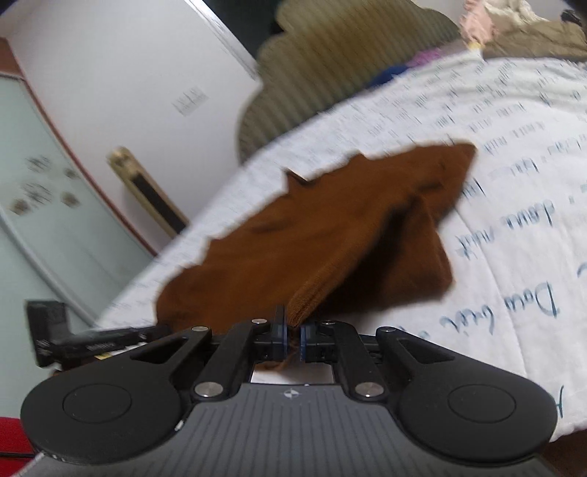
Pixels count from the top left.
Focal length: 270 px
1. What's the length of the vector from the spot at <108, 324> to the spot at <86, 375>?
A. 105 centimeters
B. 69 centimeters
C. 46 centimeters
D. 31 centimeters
B
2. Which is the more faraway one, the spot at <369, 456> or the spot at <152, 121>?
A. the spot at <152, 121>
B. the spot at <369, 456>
A
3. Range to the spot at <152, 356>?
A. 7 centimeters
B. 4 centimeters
A
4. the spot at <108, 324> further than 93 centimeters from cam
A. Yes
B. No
B
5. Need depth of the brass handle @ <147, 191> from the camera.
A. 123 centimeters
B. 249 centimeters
A
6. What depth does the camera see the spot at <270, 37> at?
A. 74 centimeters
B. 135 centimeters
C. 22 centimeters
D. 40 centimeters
B
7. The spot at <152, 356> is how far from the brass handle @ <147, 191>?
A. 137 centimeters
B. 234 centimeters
A
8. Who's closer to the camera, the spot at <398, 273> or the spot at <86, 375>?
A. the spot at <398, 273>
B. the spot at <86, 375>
B
